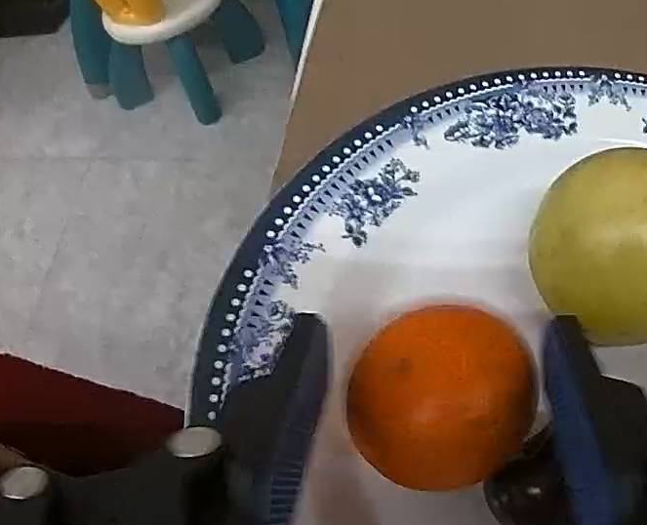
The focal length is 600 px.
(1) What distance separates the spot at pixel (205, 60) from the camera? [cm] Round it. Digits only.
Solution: 131
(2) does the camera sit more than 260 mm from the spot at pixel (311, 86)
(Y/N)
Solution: N.
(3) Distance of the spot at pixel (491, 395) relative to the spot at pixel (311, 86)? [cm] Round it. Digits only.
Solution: 14
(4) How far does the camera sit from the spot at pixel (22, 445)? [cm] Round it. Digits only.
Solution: 25
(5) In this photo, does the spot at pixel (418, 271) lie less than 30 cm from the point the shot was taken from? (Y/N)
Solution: Y.
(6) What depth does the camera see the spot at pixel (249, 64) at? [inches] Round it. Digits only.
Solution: 50
